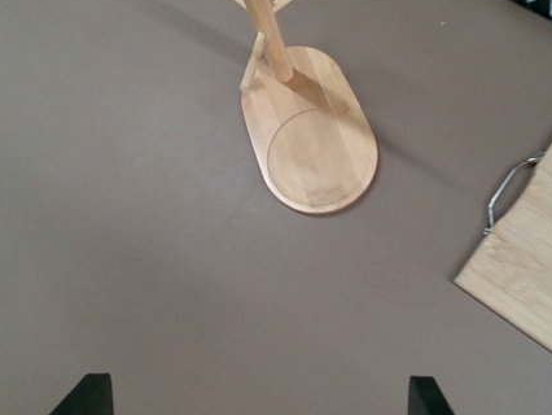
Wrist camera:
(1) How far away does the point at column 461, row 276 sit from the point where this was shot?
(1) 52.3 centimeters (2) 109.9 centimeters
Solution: 1
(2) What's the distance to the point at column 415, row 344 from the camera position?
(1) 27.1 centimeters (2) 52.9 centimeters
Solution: 2
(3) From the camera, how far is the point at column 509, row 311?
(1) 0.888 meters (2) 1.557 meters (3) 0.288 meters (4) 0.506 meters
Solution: 4
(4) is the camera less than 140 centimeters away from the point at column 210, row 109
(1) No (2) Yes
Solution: 2
